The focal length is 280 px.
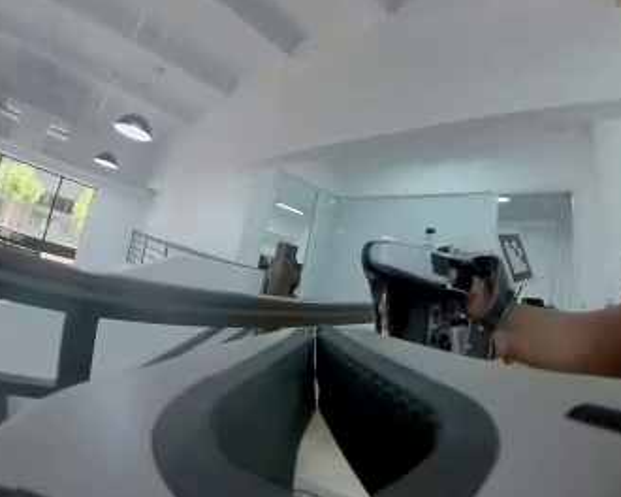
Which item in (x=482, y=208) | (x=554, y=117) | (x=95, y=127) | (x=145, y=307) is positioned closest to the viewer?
(x=145, y=307)

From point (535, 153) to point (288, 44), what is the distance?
11.435 feet

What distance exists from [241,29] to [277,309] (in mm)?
3630

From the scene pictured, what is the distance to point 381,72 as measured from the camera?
219.5 cm

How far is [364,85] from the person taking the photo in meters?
2.321

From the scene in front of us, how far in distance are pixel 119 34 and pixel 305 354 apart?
471.4 cm

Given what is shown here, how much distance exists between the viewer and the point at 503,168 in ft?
10.245

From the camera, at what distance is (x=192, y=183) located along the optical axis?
472.6 cm

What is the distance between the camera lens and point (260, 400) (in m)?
0.082

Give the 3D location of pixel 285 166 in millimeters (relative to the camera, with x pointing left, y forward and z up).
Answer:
(385, 4088, 1213)

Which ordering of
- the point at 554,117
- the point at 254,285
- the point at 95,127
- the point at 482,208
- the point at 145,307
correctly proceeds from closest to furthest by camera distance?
the point at 145,307 → the point at 554,117 → the point at 254,285 → the point at 482,208 → the point at 95,127

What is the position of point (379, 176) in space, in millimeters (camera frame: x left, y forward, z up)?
(-1101, 4336, 1141)

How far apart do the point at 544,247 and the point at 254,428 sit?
4274mm

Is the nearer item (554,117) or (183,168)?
(554,117)

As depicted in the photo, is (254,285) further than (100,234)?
No

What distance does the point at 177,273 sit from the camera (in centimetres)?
227.3

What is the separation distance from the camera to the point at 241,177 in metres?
3.803

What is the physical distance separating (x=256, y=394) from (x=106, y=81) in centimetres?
564.1

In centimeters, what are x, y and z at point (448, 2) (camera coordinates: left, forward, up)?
(-122.2, 174.4, 209.3)

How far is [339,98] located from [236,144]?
179.4 centimetres

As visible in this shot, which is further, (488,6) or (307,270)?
(307,270)

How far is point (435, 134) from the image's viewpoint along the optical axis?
1.977m

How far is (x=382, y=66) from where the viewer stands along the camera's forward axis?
218.7 cm
